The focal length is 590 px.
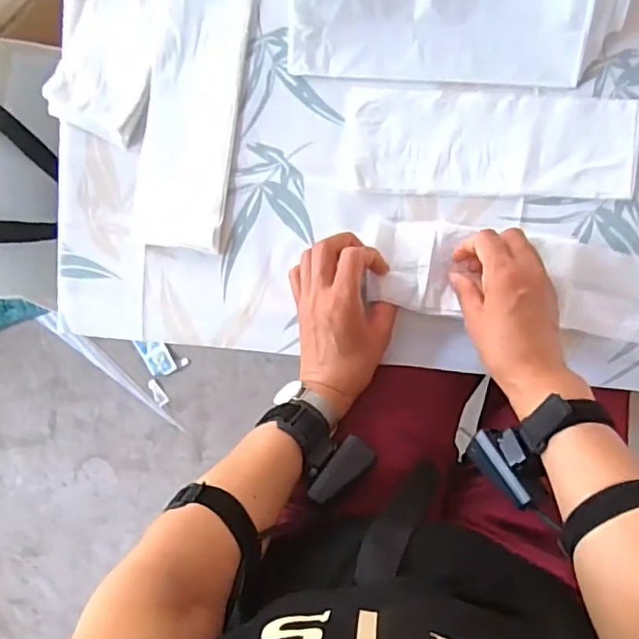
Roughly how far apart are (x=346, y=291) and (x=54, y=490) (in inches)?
36.16

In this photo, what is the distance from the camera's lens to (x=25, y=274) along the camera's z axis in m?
1.00

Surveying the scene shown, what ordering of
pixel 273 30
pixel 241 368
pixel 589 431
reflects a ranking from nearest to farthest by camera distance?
1. pixel 589 431
2. pixel 273 30
3. pixel 241 368

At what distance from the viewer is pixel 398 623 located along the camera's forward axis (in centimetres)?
28.8

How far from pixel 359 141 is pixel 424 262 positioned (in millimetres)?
126

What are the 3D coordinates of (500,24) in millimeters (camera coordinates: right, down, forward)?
(157, -244, 556)

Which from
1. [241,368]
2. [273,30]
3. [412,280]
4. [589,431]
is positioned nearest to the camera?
[589,431]

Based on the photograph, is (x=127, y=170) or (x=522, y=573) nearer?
(x=522, y=573)

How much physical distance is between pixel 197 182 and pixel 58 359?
28.03 inches

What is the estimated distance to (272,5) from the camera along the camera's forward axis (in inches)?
23.65

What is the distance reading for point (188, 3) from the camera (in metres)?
0.60

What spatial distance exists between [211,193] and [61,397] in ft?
2.48

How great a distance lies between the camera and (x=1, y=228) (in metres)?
0.95

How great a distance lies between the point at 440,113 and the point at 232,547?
0.42 metres

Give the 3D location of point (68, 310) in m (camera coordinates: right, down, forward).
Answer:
(-0.250, -0.003, 0.608)

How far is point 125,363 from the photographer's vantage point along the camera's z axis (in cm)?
114.2

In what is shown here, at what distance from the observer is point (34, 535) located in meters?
1.14

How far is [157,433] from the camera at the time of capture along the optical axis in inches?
44.53

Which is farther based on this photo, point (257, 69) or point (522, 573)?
point (257, 69)

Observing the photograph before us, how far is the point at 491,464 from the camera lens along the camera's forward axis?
0.44m

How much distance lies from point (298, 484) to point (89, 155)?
0.38 m

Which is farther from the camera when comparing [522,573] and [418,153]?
[418,153]

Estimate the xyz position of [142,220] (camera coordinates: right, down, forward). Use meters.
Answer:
(-0.168, -0.088, 0.596)
